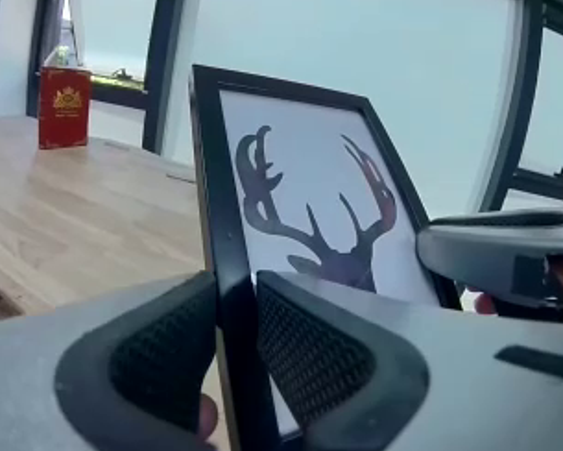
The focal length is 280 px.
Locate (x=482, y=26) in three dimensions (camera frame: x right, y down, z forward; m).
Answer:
(0.970, -0.804, 0.940)

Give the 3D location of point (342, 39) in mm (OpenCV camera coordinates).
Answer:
(292, -767, 1012)

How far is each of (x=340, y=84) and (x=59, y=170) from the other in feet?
3.634

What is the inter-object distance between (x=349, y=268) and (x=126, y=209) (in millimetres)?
540

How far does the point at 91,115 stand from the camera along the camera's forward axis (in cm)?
121.3

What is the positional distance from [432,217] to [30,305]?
1491 millimetres

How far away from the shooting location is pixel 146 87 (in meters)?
1.064

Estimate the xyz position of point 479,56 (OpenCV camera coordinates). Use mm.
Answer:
(937, -680, 1001)

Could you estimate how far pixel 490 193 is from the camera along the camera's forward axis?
1.237 metres

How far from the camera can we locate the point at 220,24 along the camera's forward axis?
1006 millimetres

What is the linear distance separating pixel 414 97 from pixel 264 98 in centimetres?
122.6

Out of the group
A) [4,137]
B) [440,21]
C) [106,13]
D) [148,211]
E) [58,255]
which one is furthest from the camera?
[106,13]

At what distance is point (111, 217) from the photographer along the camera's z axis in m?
0.505

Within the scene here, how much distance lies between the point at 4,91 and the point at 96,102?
1.888ft

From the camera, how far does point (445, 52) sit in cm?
100.6

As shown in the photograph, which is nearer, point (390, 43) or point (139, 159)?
point (139, 159)

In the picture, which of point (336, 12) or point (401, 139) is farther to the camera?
point (401, 139)

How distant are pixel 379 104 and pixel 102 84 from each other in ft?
4.496

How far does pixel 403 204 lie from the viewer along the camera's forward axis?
0.186m

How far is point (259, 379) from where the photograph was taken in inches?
4.41

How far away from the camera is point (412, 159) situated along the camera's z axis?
1226 mm

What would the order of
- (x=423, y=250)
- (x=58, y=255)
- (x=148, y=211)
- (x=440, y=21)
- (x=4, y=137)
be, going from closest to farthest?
(x=423, y=250) < (x=58, y=255) < (x=148, y=211) < (x=4, y=137) < (x=440, y=21)

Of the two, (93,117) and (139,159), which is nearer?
(139,159)
